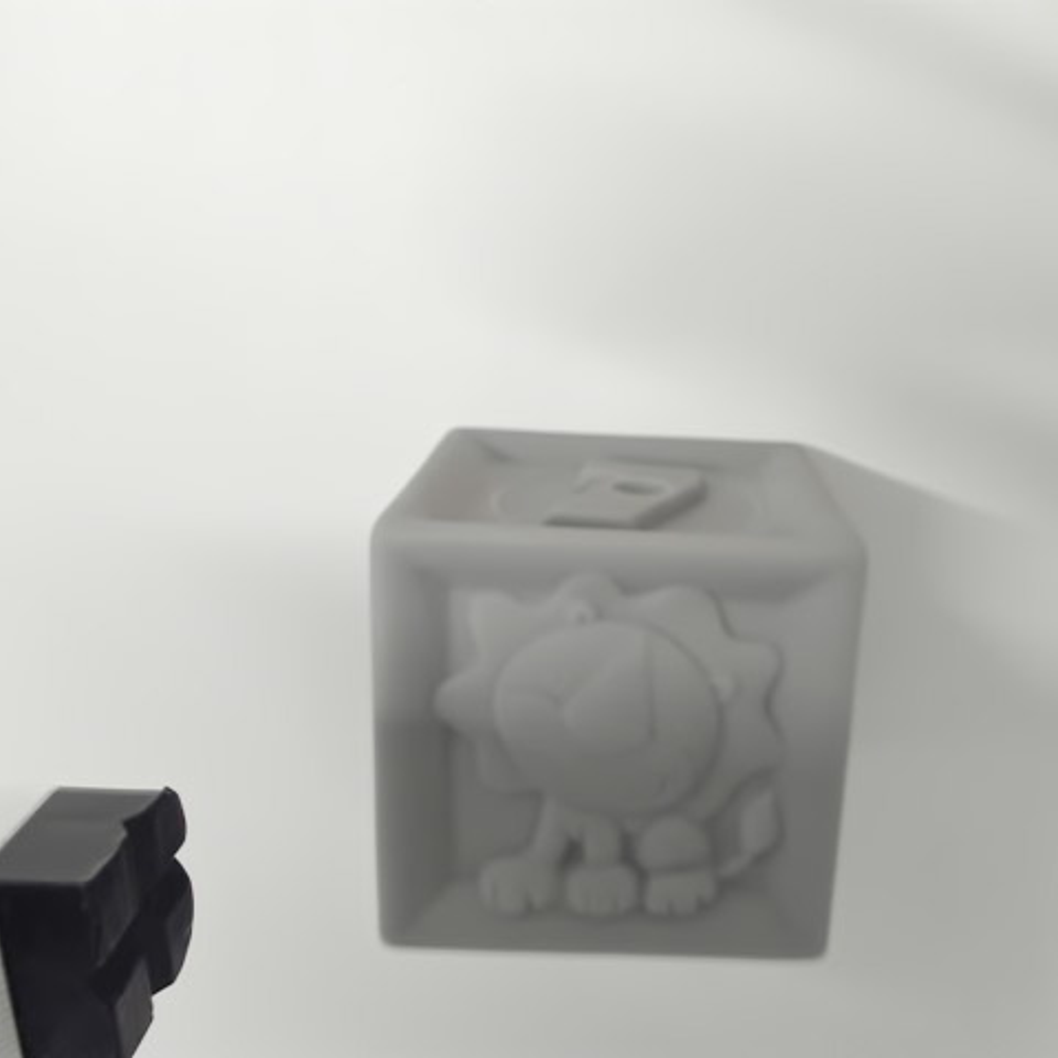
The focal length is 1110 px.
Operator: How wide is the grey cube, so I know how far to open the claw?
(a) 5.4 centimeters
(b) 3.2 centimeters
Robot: a
